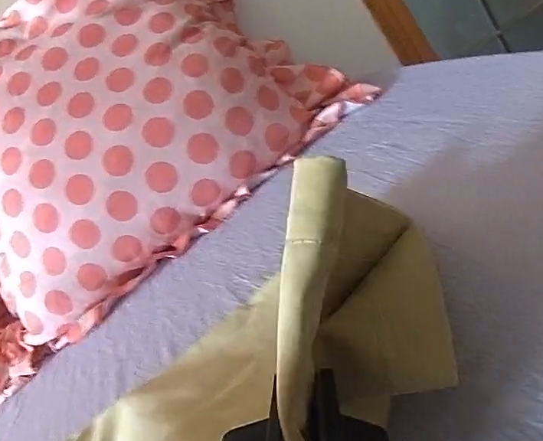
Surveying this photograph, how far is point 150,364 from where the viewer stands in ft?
0.894

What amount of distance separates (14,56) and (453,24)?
3.325 ft

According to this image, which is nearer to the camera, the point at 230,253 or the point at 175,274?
the point at 230,253

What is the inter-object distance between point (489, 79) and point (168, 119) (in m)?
0.272

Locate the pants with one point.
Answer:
[366,298]

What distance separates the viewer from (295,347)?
0.308 feet

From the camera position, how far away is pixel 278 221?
1.110 ft

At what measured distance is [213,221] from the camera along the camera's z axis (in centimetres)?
42.8

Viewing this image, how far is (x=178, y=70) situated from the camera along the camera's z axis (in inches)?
16.74

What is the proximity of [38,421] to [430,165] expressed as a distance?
1.115 feet

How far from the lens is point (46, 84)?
418 millimetres

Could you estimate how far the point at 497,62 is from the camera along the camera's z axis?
13.75 inches

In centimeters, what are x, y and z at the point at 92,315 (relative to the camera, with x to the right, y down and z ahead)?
(-17.0, 8.6, 41.8)

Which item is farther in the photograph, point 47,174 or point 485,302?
point 47,174

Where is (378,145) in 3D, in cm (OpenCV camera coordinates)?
(7.9, -5.6, 34.3)

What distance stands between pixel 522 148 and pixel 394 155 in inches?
4.16

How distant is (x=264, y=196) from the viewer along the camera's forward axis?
1.347 ft

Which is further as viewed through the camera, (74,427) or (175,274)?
(175,274)
